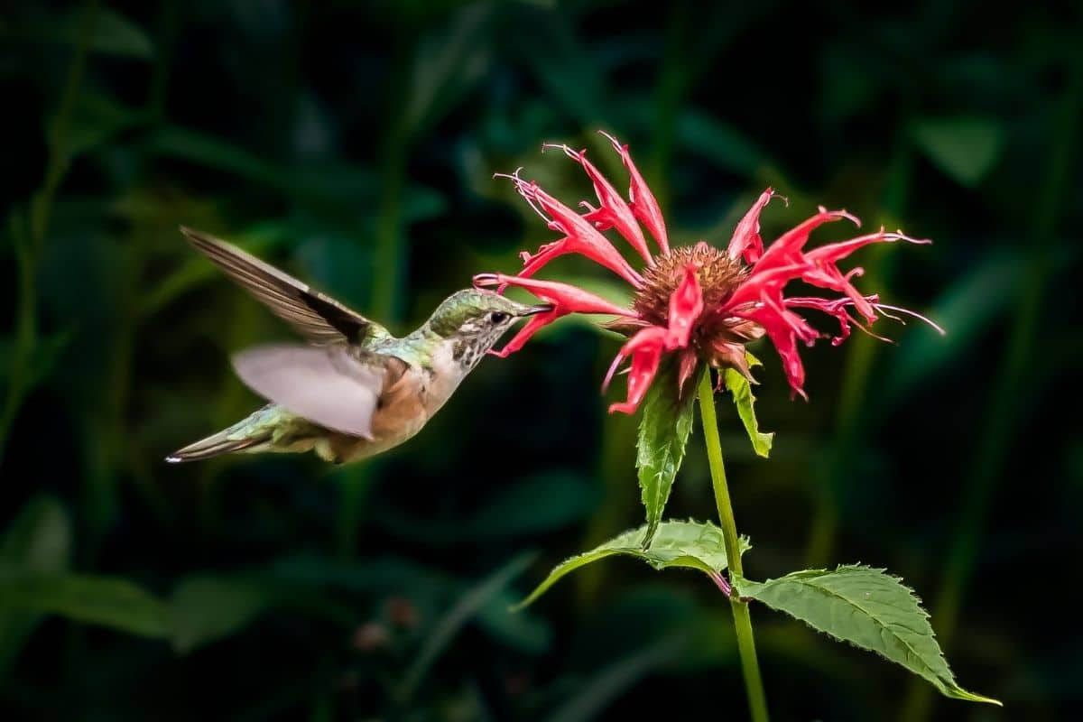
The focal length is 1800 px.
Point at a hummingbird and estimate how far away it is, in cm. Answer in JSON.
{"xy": [347, 365], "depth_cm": 34.4}
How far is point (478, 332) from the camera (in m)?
0.37
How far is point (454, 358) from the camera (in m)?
0.37
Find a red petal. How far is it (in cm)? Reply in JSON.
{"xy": [553, 297], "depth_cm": 36.2}
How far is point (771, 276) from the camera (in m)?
0.34
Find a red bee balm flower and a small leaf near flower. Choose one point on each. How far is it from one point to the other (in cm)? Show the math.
Red bee balm flower: at (692, 282), depth: about 33.6 cm
Small leaf near flower: at (862, 617), depth: about 31.2 cm
Difference in the image plane: about 6.5 cm
Depth difference = 33.6 - 31.2 = 2.4 cm
Total distance = sqrt(difference in the image plane^2 + depth difference^2) = sqrt(6.5^2 + 2.4^2) = 6.9 cm
